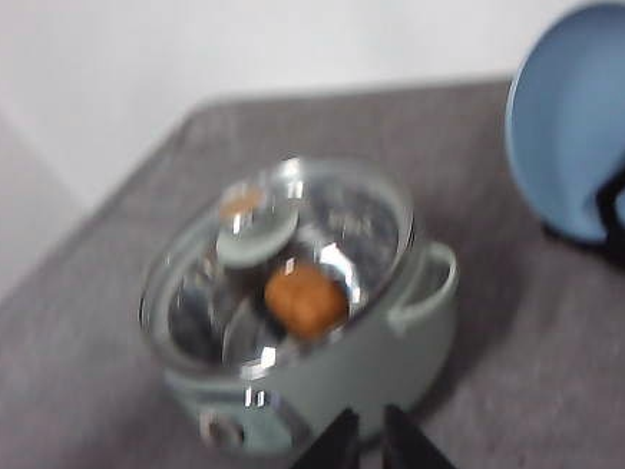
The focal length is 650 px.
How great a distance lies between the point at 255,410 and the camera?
1.482ft

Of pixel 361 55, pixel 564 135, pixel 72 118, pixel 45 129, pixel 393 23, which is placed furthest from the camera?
pixel 45 129

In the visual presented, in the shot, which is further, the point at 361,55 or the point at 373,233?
the point at 361,55

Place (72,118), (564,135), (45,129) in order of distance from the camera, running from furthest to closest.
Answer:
(45,129) > (72,118) > (564,135)

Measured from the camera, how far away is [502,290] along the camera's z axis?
0.580m

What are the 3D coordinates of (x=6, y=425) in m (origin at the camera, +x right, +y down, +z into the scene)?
(-0.334, 0.210, 0.736)

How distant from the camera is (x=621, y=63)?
0.541 metres

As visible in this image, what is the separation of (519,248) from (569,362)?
143 mm

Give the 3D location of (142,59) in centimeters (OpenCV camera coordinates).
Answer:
(-30.0, -31.0, 121.4)

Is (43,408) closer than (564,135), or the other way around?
(564,135)

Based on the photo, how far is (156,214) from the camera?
3.140 ft

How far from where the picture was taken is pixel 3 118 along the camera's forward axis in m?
1.572

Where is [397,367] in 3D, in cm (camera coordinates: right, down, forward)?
(6.2, 9.7, 46.3)

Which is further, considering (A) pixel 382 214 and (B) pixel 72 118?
(B) pixel 72 118

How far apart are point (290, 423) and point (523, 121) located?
0.297 m

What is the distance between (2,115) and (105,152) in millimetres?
258

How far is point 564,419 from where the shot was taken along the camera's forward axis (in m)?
0.463

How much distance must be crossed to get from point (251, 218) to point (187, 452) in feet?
0.814

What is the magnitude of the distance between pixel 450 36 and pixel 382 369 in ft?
1.841

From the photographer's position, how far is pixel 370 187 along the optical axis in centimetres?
55.1

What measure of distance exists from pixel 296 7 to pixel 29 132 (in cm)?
92.3

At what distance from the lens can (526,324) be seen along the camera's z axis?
54.1 cm

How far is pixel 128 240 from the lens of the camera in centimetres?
93.2
